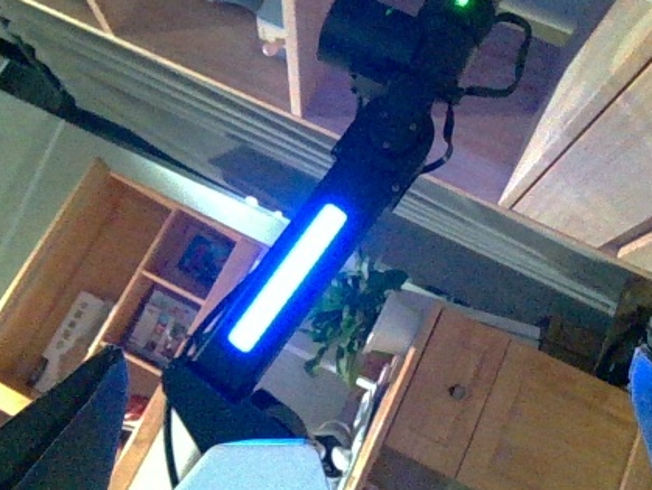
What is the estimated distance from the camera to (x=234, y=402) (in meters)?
0.38

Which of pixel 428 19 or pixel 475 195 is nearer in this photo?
pixel 428 19

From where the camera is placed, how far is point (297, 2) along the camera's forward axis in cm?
67.0

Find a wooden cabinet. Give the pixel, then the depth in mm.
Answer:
(512, 408), 1589 mm

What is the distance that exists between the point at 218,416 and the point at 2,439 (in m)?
0.31

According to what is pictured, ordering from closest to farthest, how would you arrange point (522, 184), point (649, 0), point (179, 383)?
point (179, 383)
point (649, 0)
point (522, 184)

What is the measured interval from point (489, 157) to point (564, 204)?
15.5 cm

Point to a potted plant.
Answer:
(349, 308)

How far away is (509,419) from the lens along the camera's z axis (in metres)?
1.58

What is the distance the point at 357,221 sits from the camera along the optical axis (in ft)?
1.36

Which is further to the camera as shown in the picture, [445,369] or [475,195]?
[445,369]

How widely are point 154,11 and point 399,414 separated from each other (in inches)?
43.85

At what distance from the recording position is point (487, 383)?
1610mm

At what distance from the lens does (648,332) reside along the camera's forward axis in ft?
5.59

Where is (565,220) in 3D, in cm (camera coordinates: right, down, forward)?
(32.6, -3.4, 84.2)

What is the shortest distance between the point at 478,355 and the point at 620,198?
97.3cm

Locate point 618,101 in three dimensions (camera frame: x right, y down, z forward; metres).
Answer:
(0.270, -0.132, 0.567)

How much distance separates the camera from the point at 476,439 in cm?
156.8

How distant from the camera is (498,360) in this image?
162.9cm
